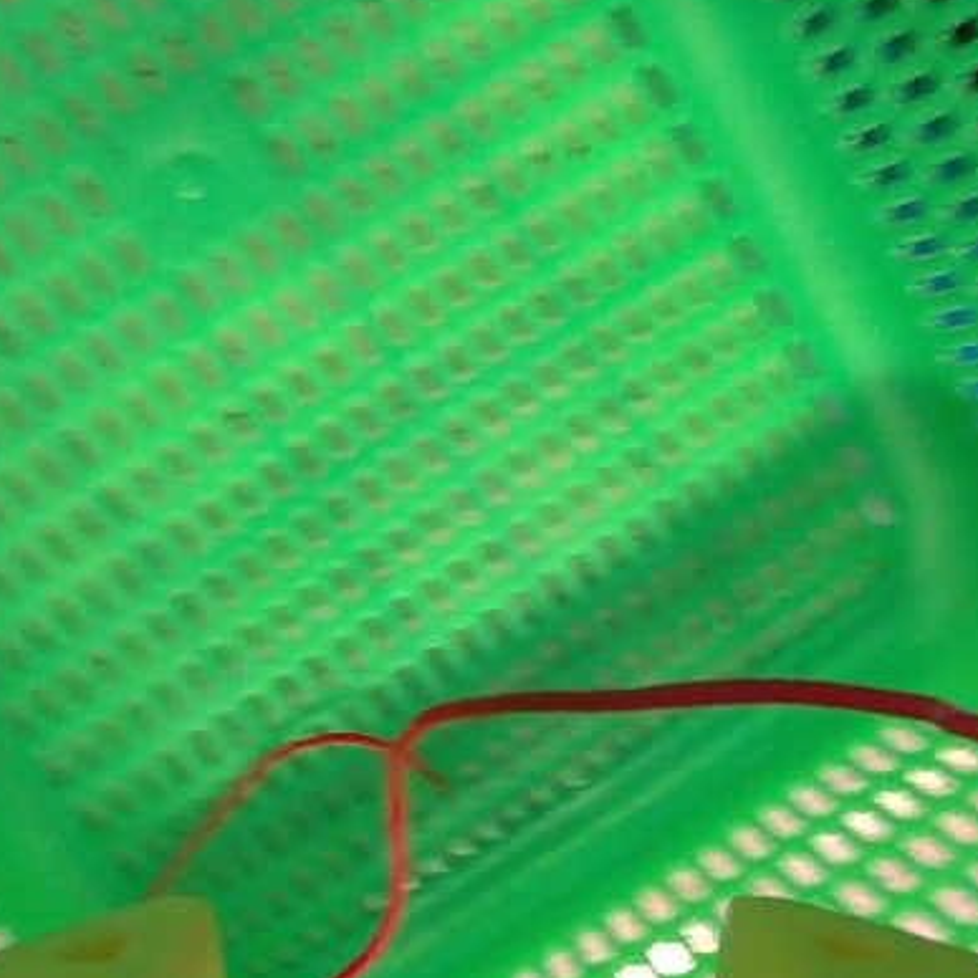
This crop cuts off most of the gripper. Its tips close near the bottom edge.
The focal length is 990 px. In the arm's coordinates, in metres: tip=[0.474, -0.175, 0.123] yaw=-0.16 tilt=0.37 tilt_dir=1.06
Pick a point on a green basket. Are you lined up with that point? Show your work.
Green basket: at (183, 367)
Where the gripper would land: (397, 697)
Gap right in the picture ≈ -0.039 m
Gap up in the picture ≈ 0.064 m
Picture right, in the arm's axes = (cos(yaw), sin(yaw)) = (cos(-0.16), sin(-0.16)) = (0.987, -0.159)
Picture up, in the arm's axes = (-sin(yaw), cos(yaw)) = (0.159, 0.987)
Move = gap right × picture right + gap up × picture up = -0.039 × (0.987, -0.159) + 0.064 × (0.159, 0.987) = (-0.028, 0.069) m
Target = tip + move = (0.474, -0.175) + (-0.028, 0.069) = (0.446, -0.106) m
Length of the move = √((-0.028)² + 0.069²) = 0.074 m
Lined up (within 0.02 m)? 0.074 ≥ 0.02, so no
